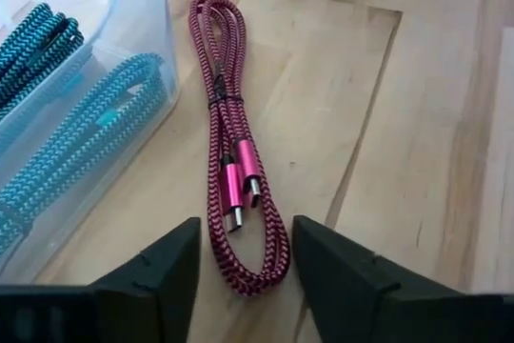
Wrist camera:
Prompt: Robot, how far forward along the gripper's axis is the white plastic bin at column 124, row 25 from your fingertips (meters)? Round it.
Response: 0.10 m

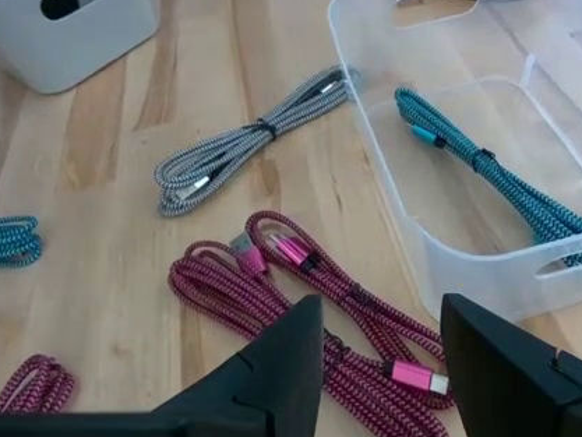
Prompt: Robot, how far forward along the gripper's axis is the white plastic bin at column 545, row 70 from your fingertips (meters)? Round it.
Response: 0.25 m

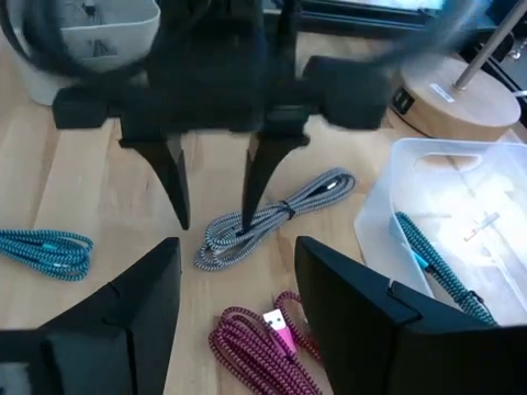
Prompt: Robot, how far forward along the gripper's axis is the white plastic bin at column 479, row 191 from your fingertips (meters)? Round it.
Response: 0.24 m

